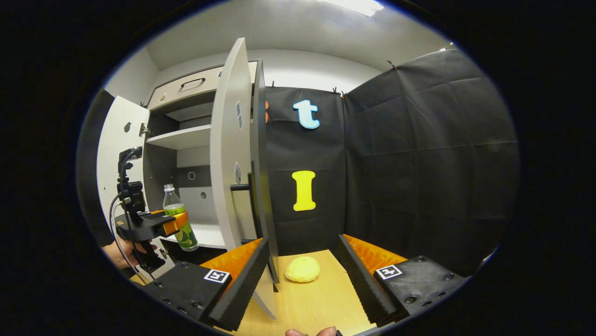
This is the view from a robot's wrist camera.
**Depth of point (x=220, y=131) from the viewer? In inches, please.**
6.6

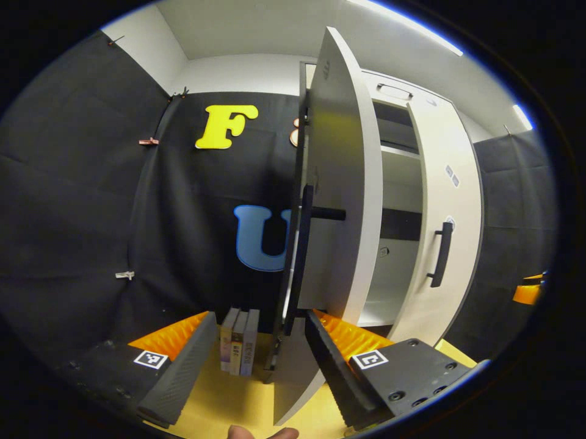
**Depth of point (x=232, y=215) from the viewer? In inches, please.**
31.6

